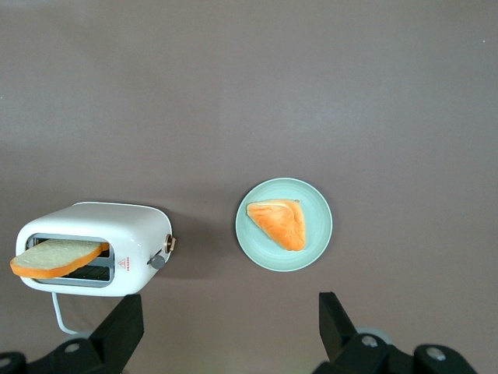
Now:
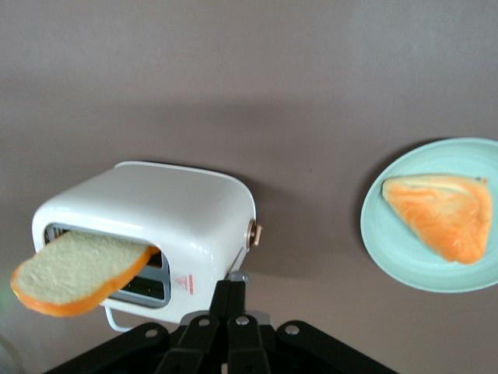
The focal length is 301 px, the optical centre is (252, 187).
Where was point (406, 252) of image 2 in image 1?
[266, 248]
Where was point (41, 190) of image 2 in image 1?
[2, 230]
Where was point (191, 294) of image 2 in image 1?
[128, 270]
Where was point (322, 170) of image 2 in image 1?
[212, 201]
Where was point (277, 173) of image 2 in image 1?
[184, 204]
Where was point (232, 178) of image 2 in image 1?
[155, 208]
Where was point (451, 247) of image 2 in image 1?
[284, 238]
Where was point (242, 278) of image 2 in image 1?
[159, 260]
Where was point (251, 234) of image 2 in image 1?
[168, 243]
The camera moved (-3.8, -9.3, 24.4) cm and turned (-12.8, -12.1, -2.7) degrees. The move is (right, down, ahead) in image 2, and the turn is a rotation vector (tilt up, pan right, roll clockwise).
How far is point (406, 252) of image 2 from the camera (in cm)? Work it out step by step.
Same point in image 1: (266, 248)
Lens distortion: small
With the camera's turn undone = (266, 248) rotated by (12.8, 12.1, 2.7) degrees = (329, 183)
Shift in x = 329 - 406 = -77 px
Pixels from centre = 329 - 252 = 77 px
Depth = (focal length * move right - pixels from centre * move ahead) / shift = (301 * (-3.8) - 77 * 24.4) / (-77) = (-1143.8 - 1878.8) / (-77) = -3022.6 / (-77) = 39.3 cm
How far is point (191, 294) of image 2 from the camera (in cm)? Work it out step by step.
Same point in image 1: (128, 270)
Lens distortion: small
With the camera's turn undone = (128, 270) rotated by (12.8, 12.1, 2.7) degrees = (198, 194)
Shift in y = 194 - 294 = -100 px
Pixels from centre = 194 - 187 = 7 px
Depth = (focal length * move down - pixels from centre * move ahead) / shift = (301 * (-9.3) - 7 * 24.4) / (-100) = (-2799.3 - 170.8) / (-100) = -2970.1 / (-100) = 29.7 cm
